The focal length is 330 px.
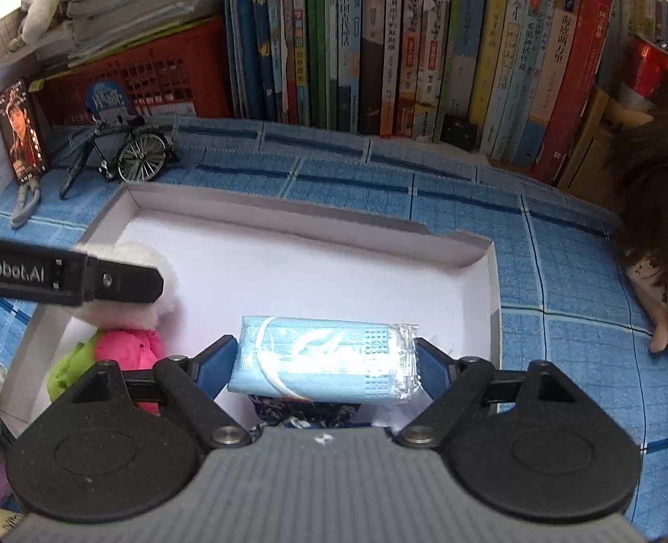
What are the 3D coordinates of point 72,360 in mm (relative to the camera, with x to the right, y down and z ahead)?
(-140, 49, 129)

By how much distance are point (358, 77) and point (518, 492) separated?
340mm

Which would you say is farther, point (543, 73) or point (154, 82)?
point (154, 82)

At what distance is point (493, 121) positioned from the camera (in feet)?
0.973

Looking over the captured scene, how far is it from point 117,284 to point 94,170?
11.79 inches

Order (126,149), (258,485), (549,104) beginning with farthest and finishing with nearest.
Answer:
(126,149) → (549,104) → (258,485)

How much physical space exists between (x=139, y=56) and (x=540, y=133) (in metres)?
0.439

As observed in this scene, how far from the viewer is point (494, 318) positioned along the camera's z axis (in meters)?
0.171

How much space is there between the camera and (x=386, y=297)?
0.209 metres

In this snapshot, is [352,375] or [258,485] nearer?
[258,485]

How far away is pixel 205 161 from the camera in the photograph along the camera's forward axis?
0.307 m

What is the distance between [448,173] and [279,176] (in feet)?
0.521

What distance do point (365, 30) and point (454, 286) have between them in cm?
24.4

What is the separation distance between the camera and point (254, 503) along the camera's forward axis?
4.0 cm

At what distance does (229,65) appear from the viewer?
27.2 centimetres

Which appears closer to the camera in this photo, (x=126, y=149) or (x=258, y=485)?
(x=258, y=485)

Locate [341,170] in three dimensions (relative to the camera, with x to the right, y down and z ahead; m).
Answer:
(0.007, -0.093, 0.291)

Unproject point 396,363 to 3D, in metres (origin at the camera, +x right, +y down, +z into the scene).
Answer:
(0.025, 0.037, 0.126)

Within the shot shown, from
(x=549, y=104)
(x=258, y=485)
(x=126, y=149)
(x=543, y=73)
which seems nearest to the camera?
(x=258, y=485)

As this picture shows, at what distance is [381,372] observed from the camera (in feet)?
0.406

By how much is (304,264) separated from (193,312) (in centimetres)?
8.3

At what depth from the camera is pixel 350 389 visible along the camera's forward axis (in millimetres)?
121

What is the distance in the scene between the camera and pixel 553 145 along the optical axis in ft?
0.884
